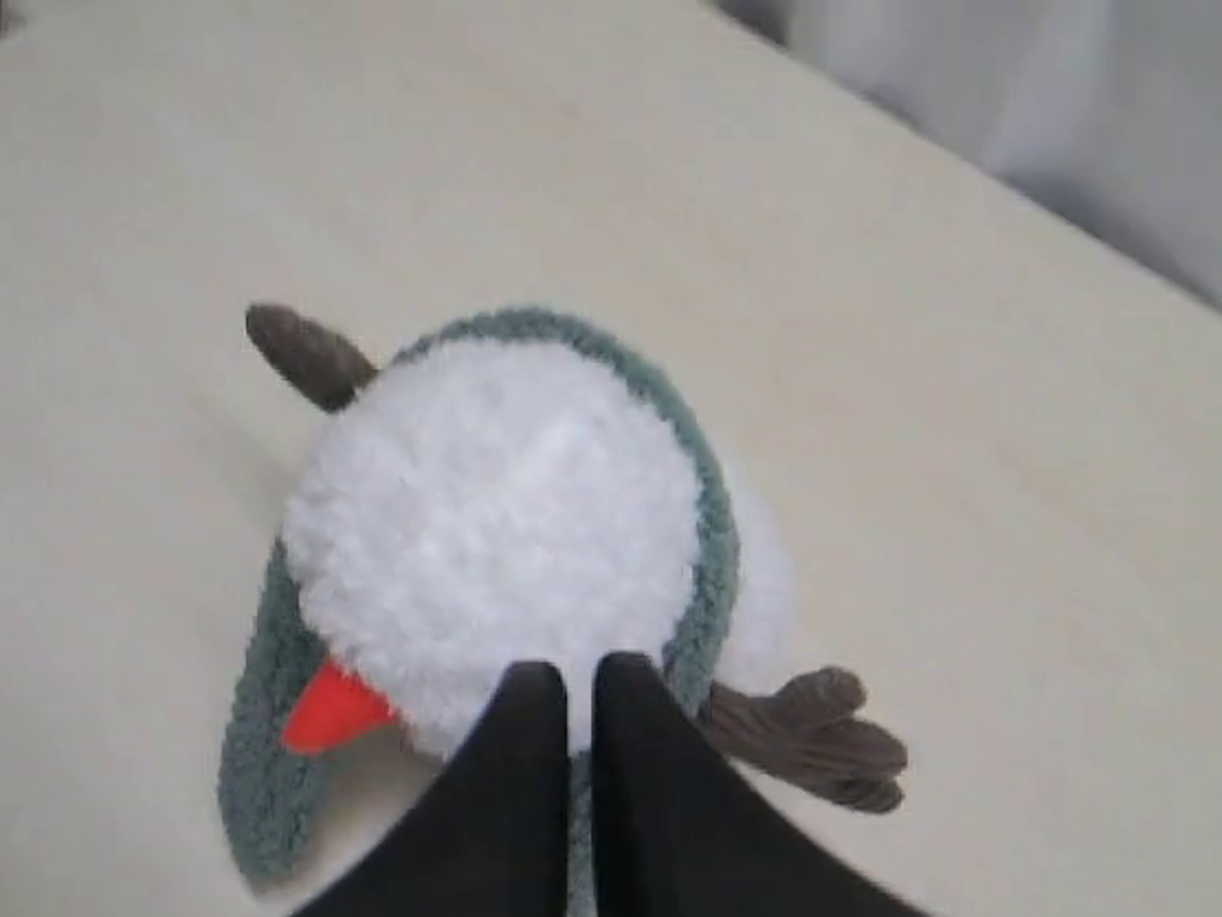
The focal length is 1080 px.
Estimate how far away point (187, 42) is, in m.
0.60
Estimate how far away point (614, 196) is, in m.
0.55
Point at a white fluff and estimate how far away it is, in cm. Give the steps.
Pixel: (491, 515)
Endpoints: (363, 678), (638, 403)
Span in the image = √((638 − 363)² + (678 − 403)²) = 389 px
Real span ≈ 9.2 cm
Depth = focal length × real span / span in the image = 1080 × 9.2 / 389 = 25.5 cm
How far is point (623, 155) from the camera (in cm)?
56.5
